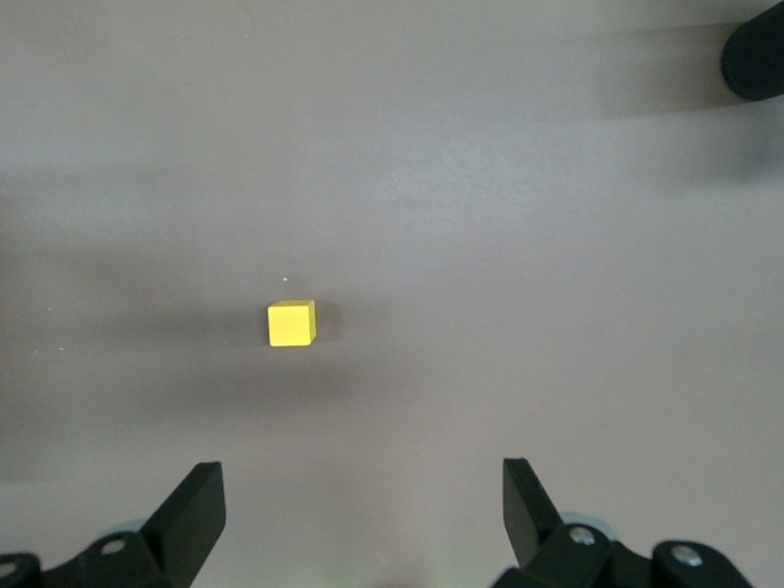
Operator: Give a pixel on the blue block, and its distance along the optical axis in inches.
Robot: I can't find the blue block in this picture.
